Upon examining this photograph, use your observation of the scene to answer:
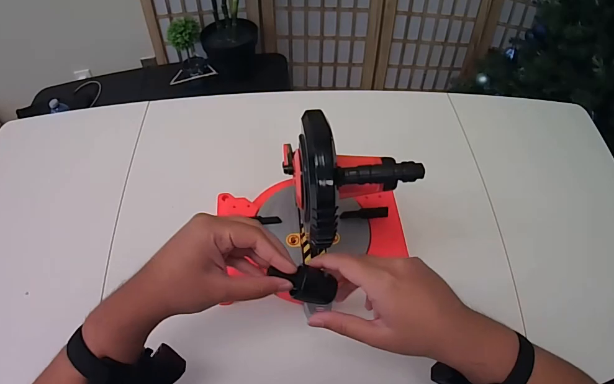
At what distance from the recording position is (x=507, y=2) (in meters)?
1.148

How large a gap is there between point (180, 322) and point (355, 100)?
51.1cm

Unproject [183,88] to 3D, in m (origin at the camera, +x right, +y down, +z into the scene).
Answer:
(-0.418, -0.355, 1.219)

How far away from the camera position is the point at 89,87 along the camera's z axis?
1.183 meters

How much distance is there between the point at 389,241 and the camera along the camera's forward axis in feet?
1.607

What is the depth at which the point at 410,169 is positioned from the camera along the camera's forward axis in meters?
0.329

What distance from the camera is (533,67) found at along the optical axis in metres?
0.930

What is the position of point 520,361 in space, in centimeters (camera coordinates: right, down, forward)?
(19.2, 14.7, 27.5)

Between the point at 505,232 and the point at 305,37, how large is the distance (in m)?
0.988

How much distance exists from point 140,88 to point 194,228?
3.753 feet

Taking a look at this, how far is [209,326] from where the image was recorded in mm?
434

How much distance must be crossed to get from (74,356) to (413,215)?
46.1 cm

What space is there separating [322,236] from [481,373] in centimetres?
19.2

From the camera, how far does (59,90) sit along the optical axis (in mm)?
1187

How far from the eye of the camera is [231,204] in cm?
51.4

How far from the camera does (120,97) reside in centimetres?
118.1

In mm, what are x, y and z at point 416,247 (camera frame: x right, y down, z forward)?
(153, 76, 512)
